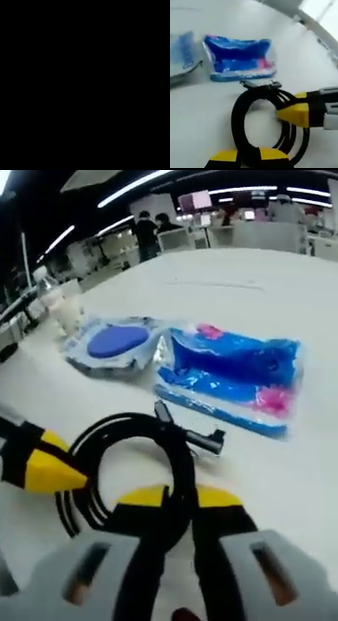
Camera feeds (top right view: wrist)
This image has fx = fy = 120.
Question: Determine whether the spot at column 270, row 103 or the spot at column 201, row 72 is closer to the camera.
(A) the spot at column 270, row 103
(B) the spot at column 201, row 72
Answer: (B) the spot at column 201, row 72

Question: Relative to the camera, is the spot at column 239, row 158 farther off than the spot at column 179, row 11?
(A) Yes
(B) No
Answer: (B) No

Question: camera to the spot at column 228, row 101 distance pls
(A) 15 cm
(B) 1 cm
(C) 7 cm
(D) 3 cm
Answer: (A) 15 cm

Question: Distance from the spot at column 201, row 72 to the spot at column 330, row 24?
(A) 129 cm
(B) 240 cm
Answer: (B) 240 cm

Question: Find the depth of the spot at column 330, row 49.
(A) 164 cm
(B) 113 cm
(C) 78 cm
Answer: (B) 113 cm

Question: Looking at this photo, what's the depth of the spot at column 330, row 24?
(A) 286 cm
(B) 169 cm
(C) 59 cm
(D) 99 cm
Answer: (B) 169 cm

